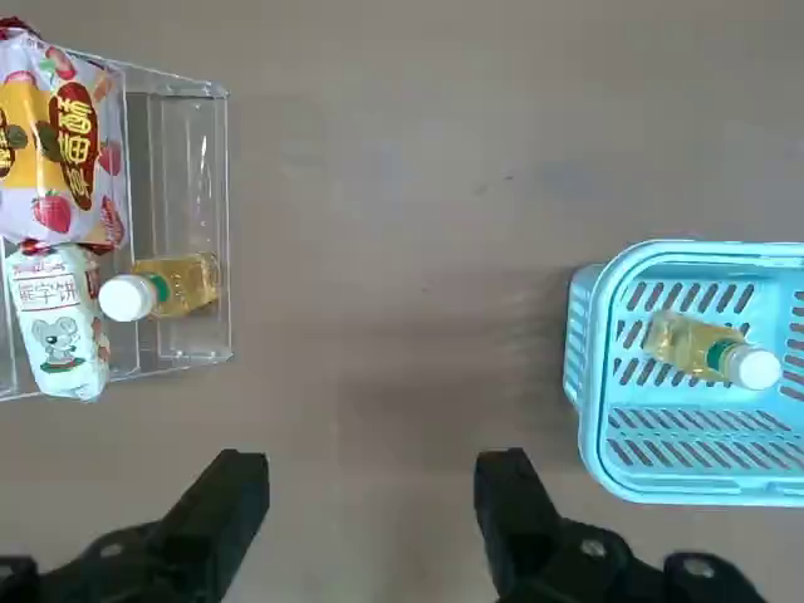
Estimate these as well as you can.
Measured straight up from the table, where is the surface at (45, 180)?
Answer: 7 inches
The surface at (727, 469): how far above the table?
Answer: 6 inches
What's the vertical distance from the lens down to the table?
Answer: 23 inches
